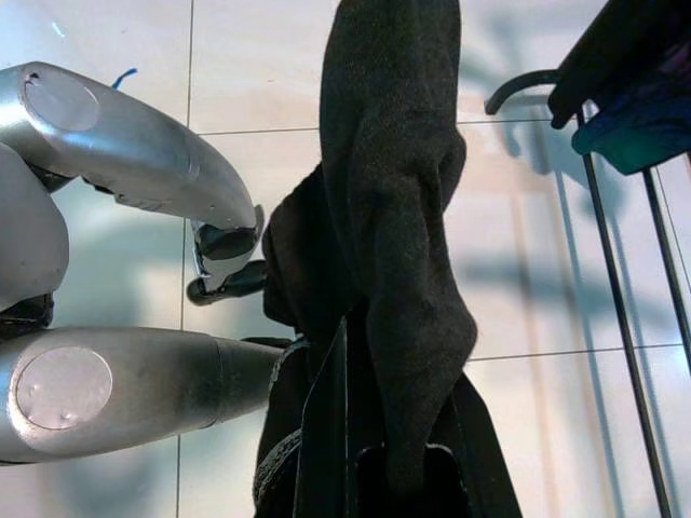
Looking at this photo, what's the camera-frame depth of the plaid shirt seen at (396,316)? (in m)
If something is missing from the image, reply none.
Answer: none
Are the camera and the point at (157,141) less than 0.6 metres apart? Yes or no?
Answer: yes
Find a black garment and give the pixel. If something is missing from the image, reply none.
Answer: (389,217)
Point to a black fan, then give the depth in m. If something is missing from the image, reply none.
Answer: none
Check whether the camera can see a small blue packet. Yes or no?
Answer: no
